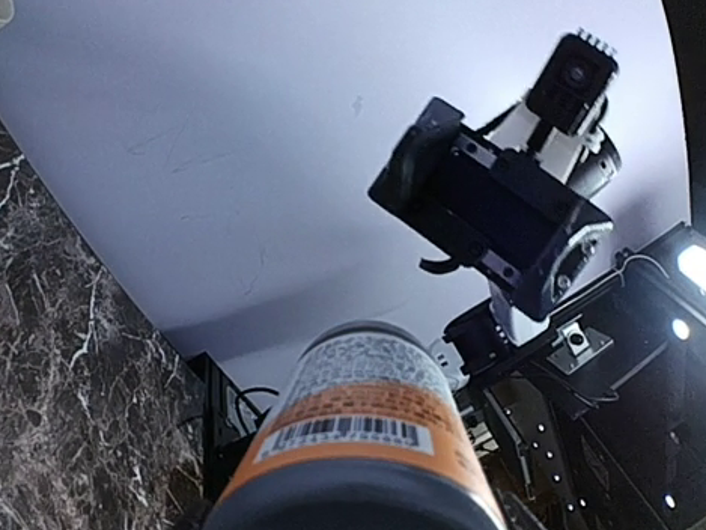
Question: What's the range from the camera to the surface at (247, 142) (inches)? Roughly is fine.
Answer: 26 in

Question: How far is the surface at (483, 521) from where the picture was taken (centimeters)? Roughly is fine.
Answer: 7 cm

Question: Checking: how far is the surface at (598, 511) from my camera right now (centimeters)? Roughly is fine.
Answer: 498 cm

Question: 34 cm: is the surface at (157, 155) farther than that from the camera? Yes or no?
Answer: yes

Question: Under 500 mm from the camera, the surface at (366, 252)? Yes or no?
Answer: no

